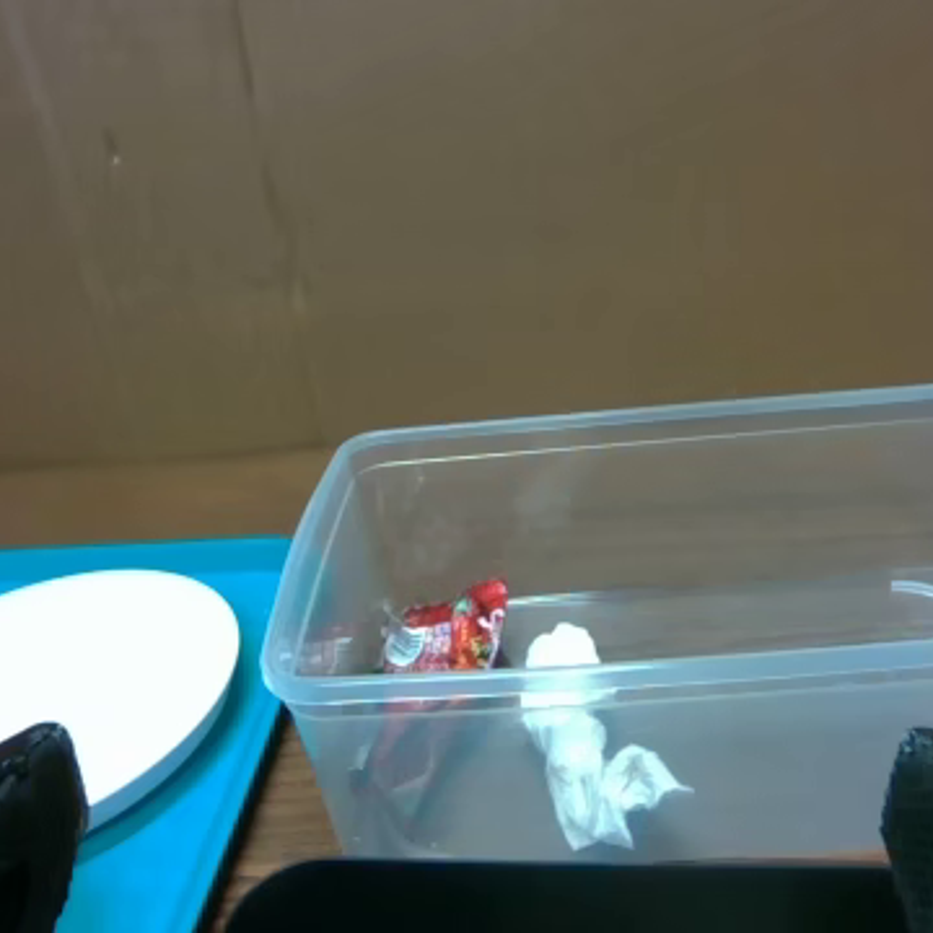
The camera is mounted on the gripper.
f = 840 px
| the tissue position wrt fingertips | Right: 39 millimeters, down: 143 millimeters, forward: 138 millimeters. |
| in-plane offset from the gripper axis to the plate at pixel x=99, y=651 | Left: 195 millimeters, down: 192 millimeters. |
